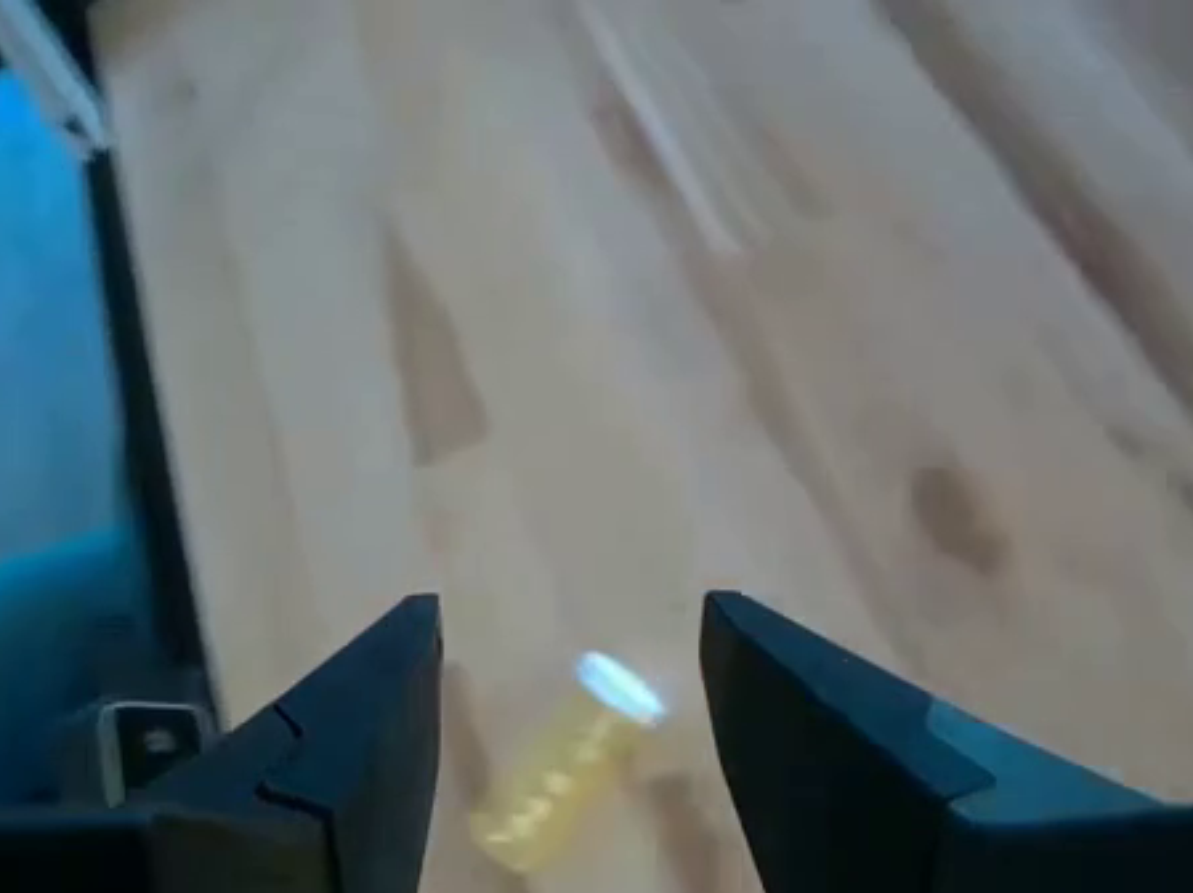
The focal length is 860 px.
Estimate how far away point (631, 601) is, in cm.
26.8
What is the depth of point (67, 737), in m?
0.266
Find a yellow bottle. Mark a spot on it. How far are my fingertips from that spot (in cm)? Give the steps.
Where the fingertips would meet: at (586, 624), depth: about 10.9 cm
Yellow bottle: at (551, 766), depth: about 26.2 cm
Forward = object depth - fingertip depth = 26.2 - 10.9 = 15.3 cm
Right of the fingertips: about 0.4 cm
Down from the fingertips: about 7.0 cm
Total distance = sqrt(forward^2 + right^2 + down^2) = sqrt(15.3^2 + 0.4^2 + 7.0^2) = 16.8 cm
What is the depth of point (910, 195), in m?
0.274
